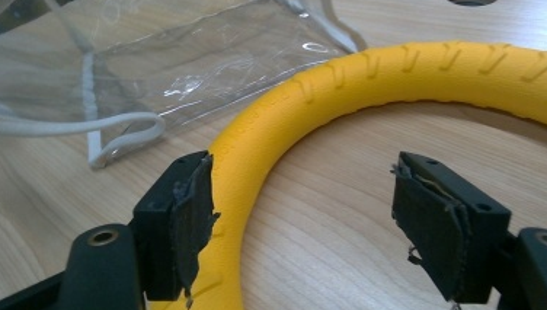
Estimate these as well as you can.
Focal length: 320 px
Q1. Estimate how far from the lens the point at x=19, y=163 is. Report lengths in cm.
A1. I'd estimate 26.4 cm.

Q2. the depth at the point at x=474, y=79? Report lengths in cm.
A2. Maybe 20.2 cm.

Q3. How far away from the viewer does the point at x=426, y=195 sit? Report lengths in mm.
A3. Maybe 82 mm.

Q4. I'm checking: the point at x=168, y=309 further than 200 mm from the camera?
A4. No.

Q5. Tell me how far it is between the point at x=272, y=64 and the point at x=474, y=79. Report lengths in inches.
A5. That's roughly 6.5 in.

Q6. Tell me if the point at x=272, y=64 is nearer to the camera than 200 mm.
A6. No.

